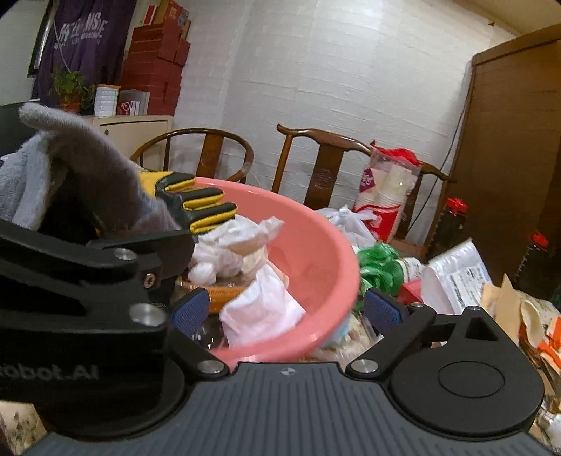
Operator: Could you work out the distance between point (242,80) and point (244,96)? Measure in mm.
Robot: 105 millimetres or so.
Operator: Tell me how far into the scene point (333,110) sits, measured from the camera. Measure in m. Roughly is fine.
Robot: About 1.34 metres.
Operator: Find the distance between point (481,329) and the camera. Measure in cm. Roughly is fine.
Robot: Around 7 centimetres.
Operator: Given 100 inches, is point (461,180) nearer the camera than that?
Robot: Yep
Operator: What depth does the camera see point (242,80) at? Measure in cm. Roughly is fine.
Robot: Depth: 140 centimetres.
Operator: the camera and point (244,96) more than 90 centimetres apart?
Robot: Yep
